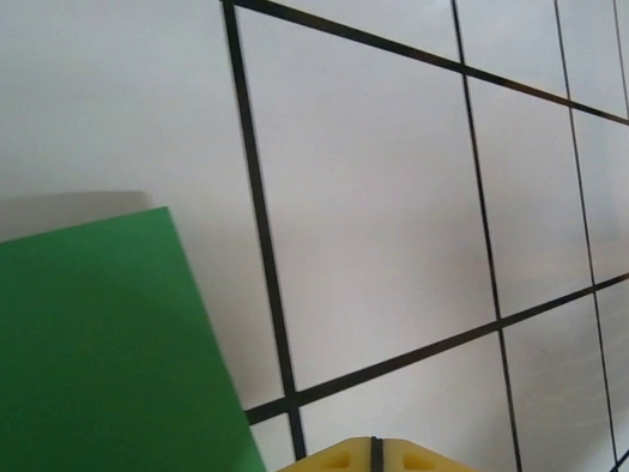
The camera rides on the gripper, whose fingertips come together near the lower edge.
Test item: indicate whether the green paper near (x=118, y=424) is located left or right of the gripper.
left
